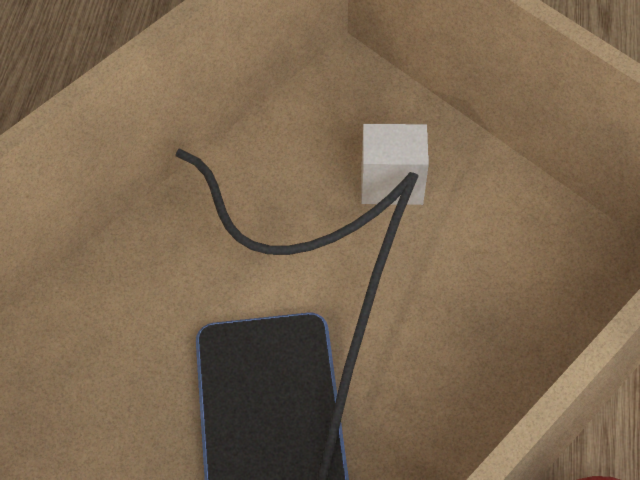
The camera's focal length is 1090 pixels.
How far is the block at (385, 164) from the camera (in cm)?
64.4
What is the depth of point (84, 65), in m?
0.737
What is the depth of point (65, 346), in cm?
62.5
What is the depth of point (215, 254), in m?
0.656
